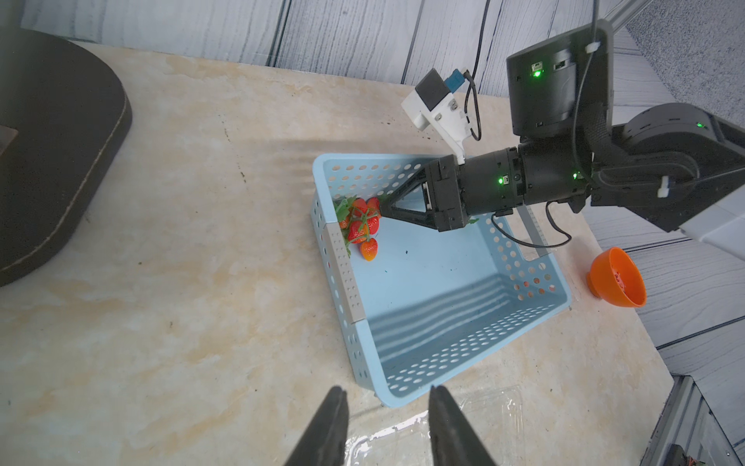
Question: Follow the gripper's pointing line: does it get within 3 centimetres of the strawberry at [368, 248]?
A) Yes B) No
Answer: B

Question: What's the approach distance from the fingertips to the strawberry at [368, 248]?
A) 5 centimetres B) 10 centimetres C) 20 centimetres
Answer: C

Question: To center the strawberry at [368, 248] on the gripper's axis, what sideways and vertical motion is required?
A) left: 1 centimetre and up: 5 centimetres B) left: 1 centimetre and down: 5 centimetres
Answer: B

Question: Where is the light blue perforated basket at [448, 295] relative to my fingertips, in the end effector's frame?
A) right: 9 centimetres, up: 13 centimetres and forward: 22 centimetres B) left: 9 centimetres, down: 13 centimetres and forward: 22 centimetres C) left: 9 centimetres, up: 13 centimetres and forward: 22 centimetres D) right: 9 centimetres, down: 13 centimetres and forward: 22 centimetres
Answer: D

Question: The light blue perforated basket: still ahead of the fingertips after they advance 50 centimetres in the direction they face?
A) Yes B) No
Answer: B

